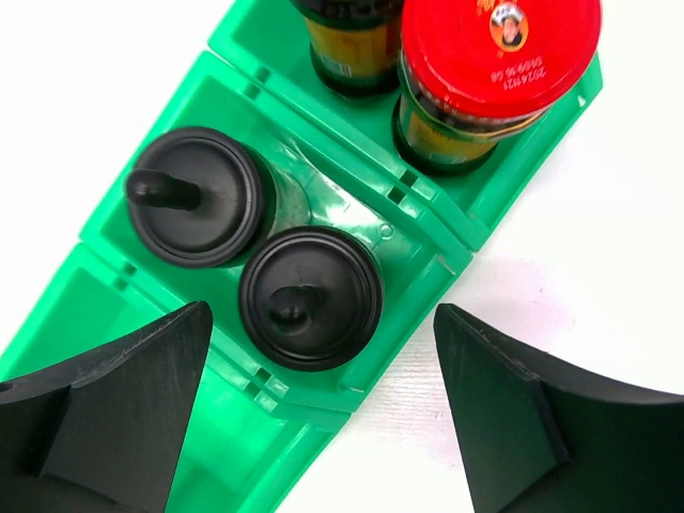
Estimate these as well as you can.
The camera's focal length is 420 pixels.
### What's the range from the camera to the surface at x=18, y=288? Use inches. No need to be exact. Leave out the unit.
12

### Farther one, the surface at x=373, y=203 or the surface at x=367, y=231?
surface at x=367, y=231

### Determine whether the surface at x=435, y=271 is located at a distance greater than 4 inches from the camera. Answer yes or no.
yes

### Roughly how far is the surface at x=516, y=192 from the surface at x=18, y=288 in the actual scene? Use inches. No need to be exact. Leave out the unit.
14

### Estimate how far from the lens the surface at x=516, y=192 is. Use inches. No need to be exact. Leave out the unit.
9

